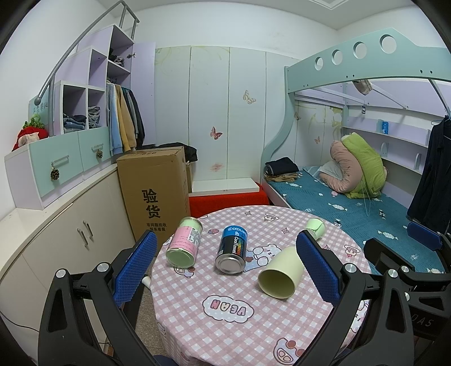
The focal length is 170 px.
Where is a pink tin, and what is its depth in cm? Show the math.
Location: (185, 242)
Edges: (171, 239), (199, 245)
Apparent span = √((199 - 171)² + (245 - 239)²) = 29 px
Physical span ≈ 6.6 cm
Depth = focal length · physical span / apparent span = 170 · 6.6 / 29 = 38.7 cm
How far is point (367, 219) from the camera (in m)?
0.94
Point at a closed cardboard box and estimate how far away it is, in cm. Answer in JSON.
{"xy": [154, 194], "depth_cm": 110.1}
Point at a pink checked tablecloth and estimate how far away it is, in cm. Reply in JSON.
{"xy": [225, 332], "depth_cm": 21.7}
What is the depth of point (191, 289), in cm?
31.2
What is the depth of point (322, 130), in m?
1.84
